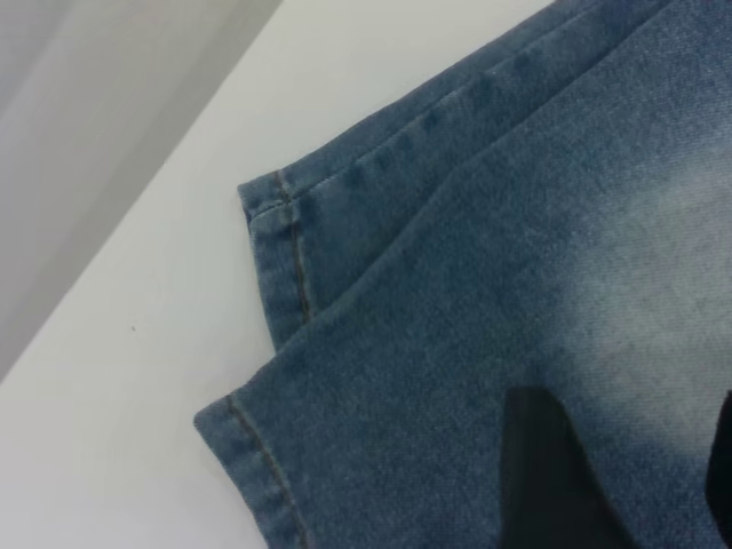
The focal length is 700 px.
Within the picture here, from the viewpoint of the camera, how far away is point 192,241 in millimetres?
277

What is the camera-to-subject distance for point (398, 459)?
0.745 feet

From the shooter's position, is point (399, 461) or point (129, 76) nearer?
point (399, 461)

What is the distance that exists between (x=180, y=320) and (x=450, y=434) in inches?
4.54

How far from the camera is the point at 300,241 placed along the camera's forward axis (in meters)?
0.256

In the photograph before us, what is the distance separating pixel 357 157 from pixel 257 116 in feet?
0.166

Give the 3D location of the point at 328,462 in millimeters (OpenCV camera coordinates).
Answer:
(-15, 60, 234)

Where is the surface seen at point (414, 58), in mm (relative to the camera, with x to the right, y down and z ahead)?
(15, -84, 260)

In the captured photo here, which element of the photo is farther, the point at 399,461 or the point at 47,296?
the point at 47,296

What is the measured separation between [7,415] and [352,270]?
16.1 cm

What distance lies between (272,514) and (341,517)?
0.084ft

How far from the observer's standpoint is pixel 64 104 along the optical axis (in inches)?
12.17

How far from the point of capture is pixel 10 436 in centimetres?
28.8

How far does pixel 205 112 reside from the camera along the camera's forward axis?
28.7cm

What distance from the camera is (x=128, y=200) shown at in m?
0.292

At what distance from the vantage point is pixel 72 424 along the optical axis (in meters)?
0.279
